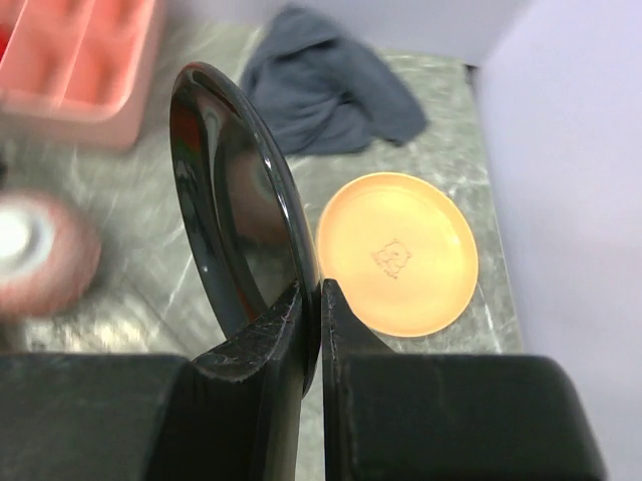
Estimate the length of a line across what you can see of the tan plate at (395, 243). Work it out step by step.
Actual size: about 19.9 cm
Edges: (345, 186), (454, 319)
Apparent size = sqrt((454 - 345)^2 + (319 - 186)^2) = 172 px
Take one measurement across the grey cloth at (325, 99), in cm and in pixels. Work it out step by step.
Actual size: about 17.9 cm
Edges: (264, 39), (368, 142)
Apparent size = sqrt((368 - 264)^2 + (142 - 39)^2) = 146 px
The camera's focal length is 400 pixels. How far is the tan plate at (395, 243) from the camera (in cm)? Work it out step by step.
Depth = focal length * actual size / apparent size = 400 * 19.9 / 172 = 46.3 cm
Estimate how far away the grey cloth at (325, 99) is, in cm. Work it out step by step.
Depth = focal length * actual size / apparent size = 400 * 17.9 / 146 = 49.0 cm
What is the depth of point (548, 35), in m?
0.506
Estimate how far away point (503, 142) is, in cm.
58.1
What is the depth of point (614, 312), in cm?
40.4
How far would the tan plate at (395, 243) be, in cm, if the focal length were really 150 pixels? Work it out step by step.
Depth = focal length * actual size / apparent size = 150 * 19.9 / 172 = 17.4 cm
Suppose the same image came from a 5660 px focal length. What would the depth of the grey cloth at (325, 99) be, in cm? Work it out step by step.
Depth = focal length * actual size / apparent size = 5660 * 17.9 / 146 = 693.9 cm
